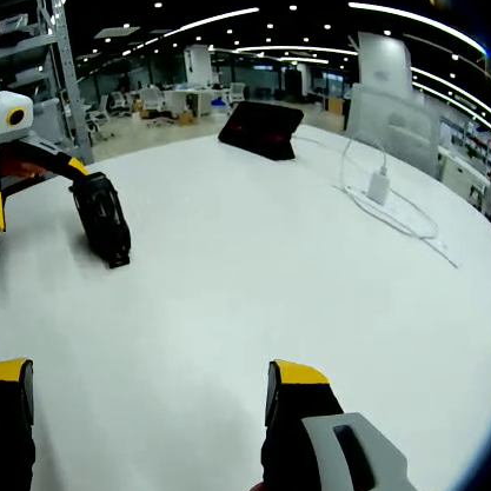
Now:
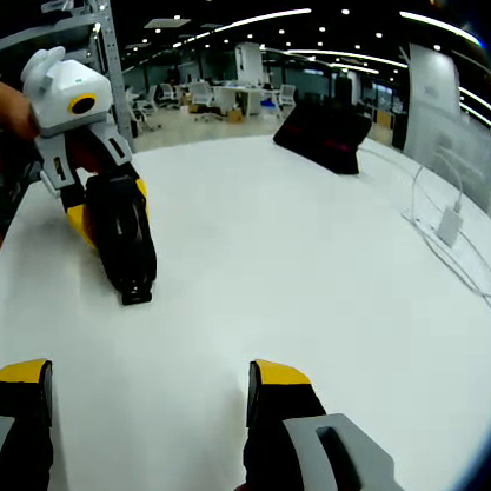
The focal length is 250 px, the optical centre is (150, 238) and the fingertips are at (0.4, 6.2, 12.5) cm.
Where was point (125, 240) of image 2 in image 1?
[107, 221]
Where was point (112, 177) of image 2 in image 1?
[92, 177]
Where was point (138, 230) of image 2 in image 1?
[115, 213]
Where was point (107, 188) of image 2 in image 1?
[91, 186]
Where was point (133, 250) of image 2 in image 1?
[113, 228]
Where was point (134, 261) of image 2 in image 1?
[114, 237]
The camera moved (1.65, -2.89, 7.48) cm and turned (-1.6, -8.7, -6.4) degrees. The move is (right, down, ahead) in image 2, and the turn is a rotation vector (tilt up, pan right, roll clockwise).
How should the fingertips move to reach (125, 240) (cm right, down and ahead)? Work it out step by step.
Match in image 1: (107, 221)
Lens distortion: small
Corrected for the turn = (107, 221) rotated by (1.6, 8.7, 6.4) degrees = (148, 212)
Parallax in y = 212 - 240 = -28 px
Pixels from centre = 212 - 238 = -26 px
Depth = (focal length × move down - pixels from centre × move ahead) / parallax = (250 × (-2.89) - (-26) × 7.48) / (-28) = (-722.5 - (-194.48)) / (-28) = -528.02 / (-28) = 18.9 cm
Right of the camera = (x - centre x) × depth / focal length = (125 - 150) × 18.9 / 250 = -1.9 cm
Down from the camera = (y - centre y) × depth / focal length = (240 - 238) × 18.9 / 250 = 0.2 cm
From the fingertips = (right, down, depth) - fingertips = (-1.9, 0.2, 18.9) - (0.4, 6.2, 12.5) = (-2.3, -6.0, 6.4) cm
Between the fingers? no
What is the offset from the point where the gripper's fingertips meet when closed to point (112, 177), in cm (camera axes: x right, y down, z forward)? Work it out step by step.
Match in image 1: (92, 177)
Lens distortion: too large to triangulate
Depth ≈ 20.4 cm
Right of the camera ≈ -3.2 cm
Down from the camera ≈ -5.2 cm
From the fingertips = (right, down, depth) - fingertips = (-3.2, -5.2, 20.4) - (0.4, 6.2, 12.5) = (-3.6, -11.4, 7.9) cm
Between the fingers? no
